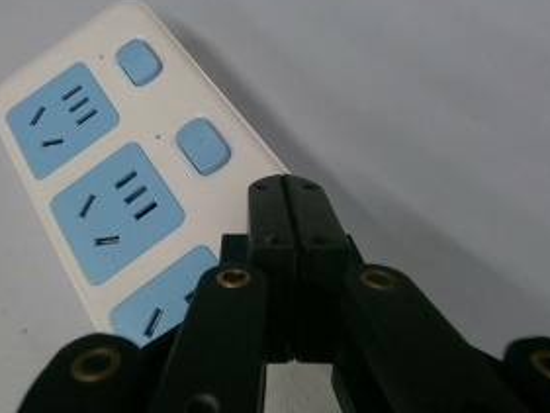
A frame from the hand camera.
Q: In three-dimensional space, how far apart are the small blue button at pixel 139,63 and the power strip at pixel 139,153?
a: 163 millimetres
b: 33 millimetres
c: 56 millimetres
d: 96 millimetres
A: b
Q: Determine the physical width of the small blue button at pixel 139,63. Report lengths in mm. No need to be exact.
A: 11 millimetres
